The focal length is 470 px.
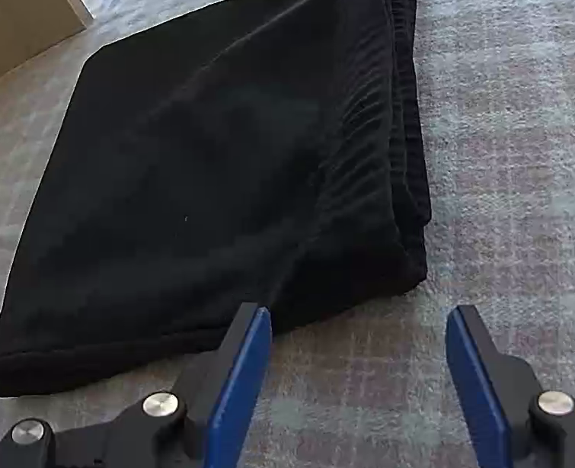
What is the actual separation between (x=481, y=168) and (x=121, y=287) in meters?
0.16

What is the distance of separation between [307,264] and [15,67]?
0.56 meters

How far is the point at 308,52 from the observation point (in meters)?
0.21

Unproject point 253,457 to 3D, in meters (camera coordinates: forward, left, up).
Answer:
(0.153, 0.014, -0.079)

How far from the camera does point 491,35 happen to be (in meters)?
0.19

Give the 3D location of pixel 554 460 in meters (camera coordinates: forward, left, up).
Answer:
(0.062, -0.042, -0.039)

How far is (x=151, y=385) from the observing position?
0.19 meters

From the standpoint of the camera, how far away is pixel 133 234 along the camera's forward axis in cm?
21.6

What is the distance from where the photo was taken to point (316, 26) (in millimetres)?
217

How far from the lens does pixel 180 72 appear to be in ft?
0.87

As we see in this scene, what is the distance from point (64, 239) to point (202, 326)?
0.11 m

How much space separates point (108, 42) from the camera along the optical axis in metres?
0.38

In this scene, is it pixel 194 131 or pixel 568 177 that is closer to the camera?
pixel 568 177

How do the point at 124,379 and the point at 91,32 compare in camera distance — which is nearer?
the point at 124,379

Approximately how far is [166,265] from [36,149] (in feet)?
0.76

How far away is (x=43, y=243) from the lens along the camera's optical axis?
245mm

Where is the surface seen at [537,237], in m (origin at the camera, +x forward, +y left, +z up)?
(0.143, -0.084, -0.002)

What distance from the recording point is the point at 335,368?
6.10 inches

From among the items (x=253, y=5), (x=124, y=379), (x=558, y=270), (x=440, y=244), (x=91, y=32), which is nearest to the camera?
(x=558, y=270)

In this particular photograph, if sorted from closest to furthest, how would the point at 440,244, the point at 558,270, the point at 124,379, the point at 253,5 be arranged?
the point at 558,270
the point at 440,244
the point at 124,379
the point at 253,5

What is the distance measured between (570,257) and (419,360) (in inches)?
2.39

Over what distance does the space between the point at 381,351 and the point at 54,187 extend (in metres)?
0.23
